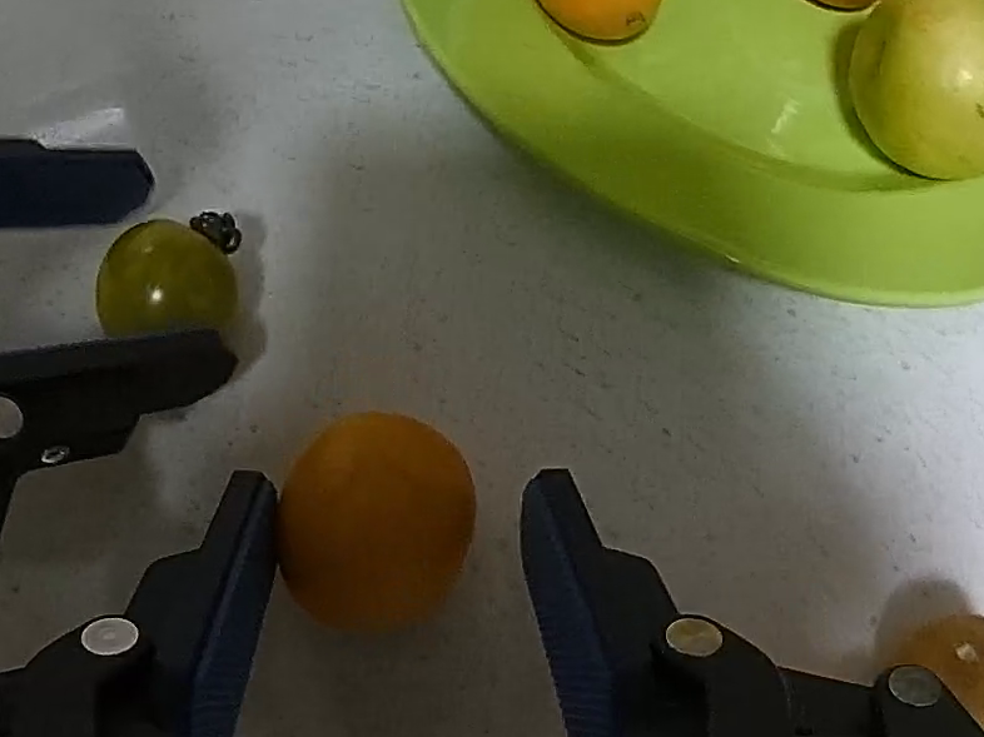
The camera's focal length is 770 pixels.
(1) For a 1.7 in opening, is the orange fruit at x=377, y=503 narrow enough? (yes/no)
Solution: yes
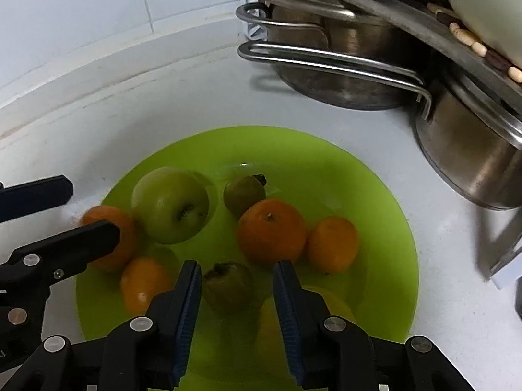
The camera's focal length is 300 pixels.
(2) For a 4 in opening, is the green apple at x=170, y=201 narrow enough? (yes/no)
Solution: yes
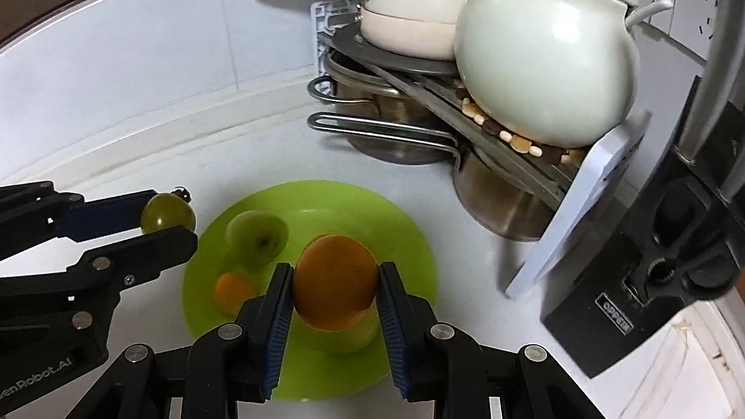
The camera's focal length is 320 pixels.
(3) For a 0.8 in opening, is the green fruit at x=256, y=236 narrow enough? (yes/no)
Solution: no
